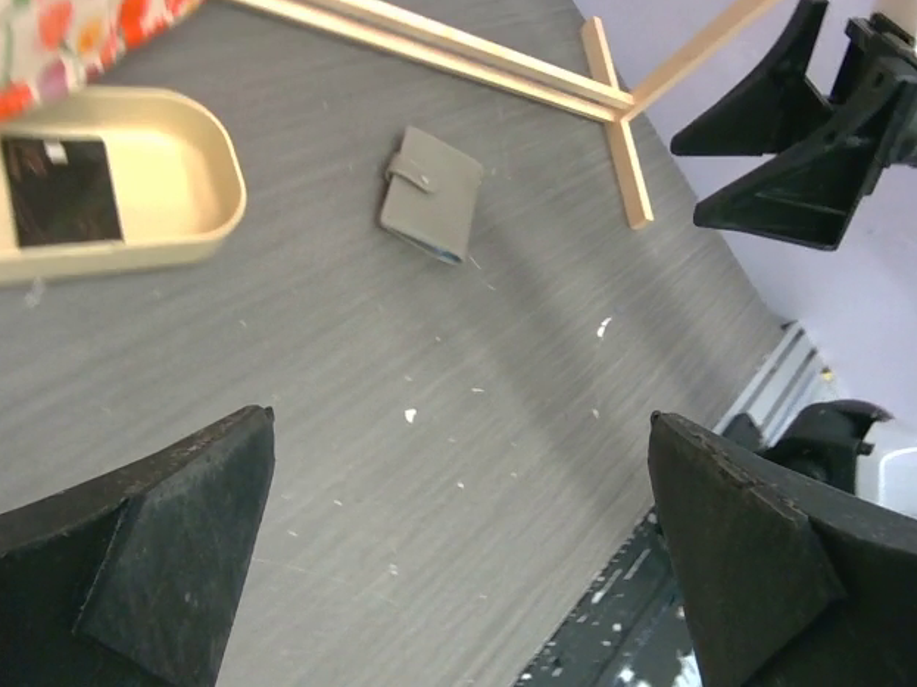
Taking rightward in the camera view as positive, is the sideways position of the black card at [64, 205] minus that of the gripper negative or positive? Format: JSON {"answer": "negative"}
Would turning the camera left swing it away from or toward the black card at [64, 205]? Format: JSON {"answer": "toward"}
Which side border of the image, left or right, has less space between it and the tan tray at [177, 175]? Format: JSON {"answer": "left"}
